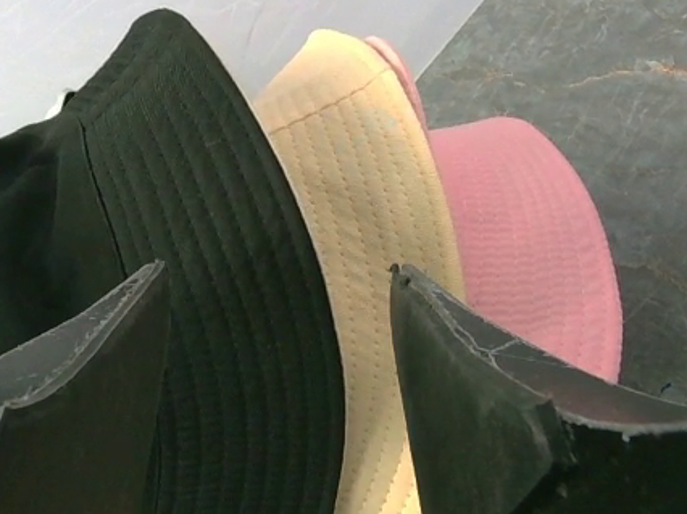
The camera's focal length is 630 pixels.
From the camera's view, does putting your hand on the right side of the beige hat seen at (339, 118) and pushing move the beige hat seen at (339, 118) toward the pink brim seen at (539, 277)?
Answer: no
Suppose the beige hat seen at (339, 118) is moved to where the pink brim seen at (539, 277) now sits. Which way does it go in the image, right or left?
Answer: right
